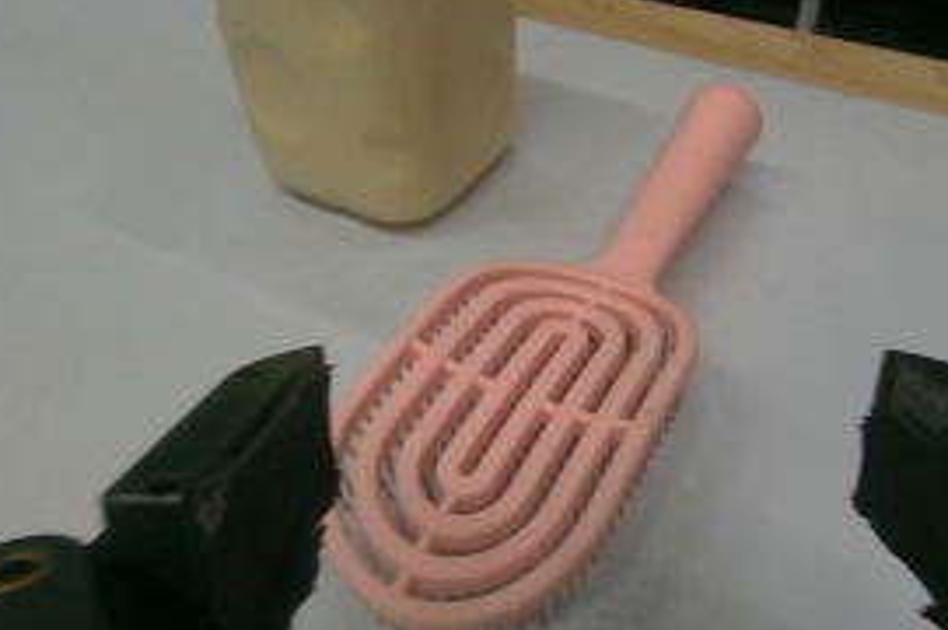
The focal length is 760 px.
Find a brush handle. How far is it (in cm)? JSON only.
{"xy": [718, 120], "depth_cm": 27.3}
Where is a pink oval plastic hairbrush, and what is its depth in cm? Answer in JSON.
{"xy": [501, 414], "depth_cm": 18.9}
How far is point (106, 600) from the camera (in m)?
0.065
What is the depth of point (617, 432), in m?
0.179
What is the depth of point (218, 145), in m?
0.327
